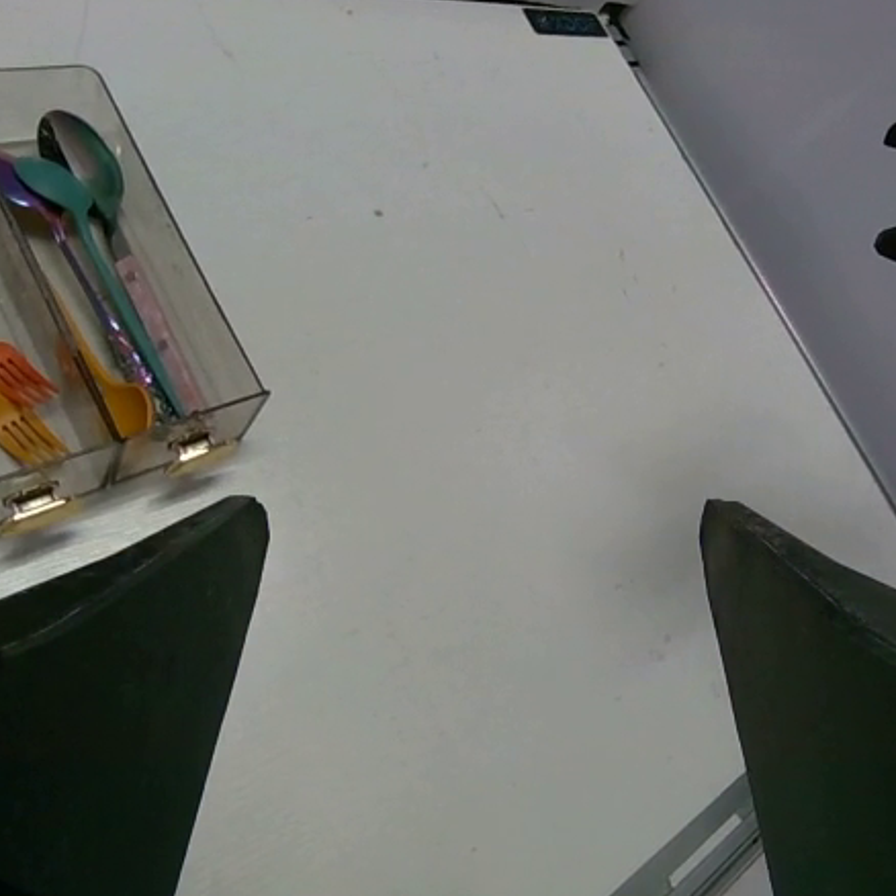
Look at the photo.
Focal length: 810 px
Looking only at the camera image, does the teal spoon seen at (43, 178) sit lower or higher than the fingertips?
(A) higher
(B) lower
A
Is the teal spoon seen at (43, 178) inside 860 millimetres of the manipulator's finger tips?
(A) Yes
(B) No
A
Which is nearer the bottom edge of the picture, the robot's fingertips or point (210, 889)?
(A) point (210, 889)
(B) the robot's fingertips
A
